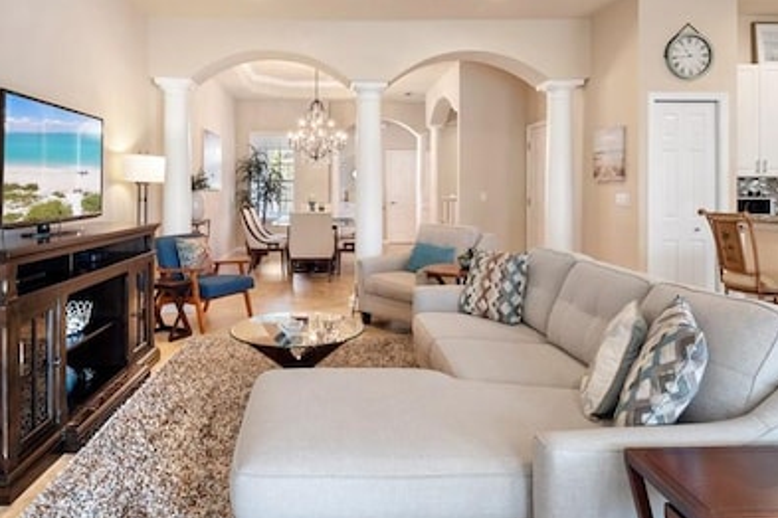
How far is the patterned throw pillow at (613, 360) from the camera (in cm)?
186.1
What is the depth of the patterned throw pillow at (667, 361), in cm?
161.2
